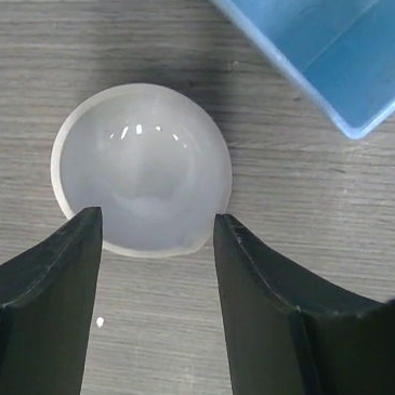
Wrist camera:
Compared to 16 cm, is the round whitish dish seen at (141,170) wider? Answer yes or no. no
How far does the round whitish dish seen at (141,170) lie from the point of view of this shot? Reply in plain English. The round whitish dish seen at (141,170) appears at a camera distance of 16.3 cm.
